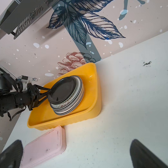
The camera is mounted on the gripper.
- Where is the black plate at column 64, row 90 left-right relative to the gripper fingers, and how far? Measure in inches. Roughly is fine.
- 2in to the left
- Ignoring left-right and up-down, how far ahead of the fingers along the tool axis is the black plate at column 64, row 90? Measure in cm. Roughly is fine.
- 37cm
